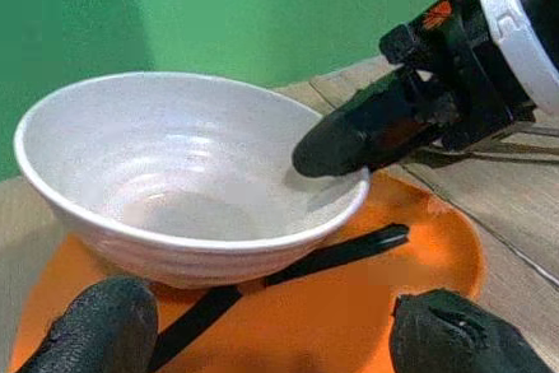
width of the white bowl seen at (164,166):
14.7 cm
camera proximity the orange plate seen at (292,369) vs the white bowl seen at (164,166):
The orange plate
